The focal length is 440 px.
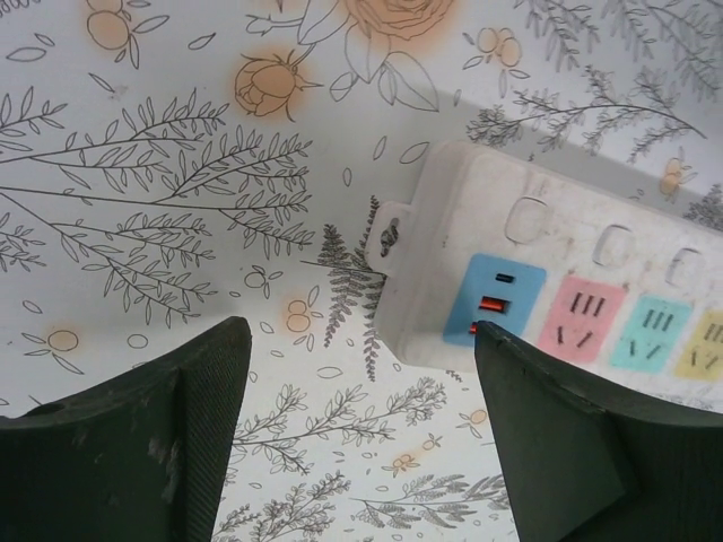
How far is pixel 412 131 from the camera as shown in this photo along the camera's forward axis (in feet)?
0.519

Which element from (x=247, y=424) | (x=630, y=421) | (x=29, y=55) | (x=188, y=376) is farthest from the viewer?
(x=247, y=424)

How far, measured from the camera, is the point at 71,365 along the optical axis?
0.150 metres

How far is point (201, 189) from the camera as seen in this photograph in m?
0.144

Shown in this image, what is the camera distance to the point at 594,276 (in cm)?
16.6

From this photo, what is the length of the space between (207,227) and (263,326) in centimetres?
4.3

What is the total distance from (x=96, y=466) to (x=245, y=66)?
116 mm

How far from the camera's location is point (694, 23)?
178 millimetres

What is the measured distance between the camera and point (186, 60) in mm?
131

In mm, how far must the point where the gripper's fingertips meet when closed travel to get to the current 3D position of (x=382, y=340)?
23

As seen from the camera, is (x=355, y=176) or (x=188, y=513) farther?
(x=355, y=176)

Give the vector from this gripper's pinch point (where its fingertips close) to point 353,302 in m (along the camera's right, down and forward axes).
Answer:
(-0.003, -0.007, 0.024)

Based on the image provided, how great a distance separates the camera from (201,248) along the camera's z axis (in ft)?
0.492

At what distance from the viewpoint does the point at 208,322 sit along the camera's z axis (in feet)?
0.522

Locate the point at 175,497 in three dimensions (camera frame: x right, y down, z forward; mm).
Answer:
(-38, 48, 92)

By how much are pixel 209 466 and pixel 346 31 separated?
0.134 meters

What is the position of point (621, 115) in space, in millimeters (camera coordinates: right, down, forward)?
(110, -65, 183)

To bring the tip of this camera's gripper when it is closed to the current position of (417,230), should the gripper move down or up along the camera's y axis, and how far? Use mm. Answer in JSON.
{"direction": "up", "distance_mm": 33}

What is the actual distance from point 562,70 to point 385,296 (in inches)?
4.32

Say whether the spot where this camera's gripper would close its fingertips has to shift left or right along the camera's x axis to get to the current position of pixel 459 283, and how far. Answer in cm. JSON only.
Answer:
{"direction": "right", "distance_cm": 3.3}

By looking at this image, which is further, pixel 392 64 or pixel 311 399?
pixel 311 399

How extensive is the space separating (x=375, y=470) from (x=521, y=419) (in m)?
0.123

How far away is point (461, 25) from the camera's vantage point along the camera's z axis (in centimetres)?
15.1

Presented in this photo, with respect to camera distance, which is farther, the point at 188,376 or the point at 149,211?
the point at 149,211

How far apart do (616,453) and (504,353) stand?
5.2 centimetres

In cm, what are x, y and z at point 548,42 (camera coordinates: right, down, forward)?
(7.1, -8.5, 16.2)

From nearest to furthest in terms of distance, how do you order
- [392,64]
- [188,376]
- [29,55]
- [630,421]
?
[630,421], [188,376], [29,55], [392,64]
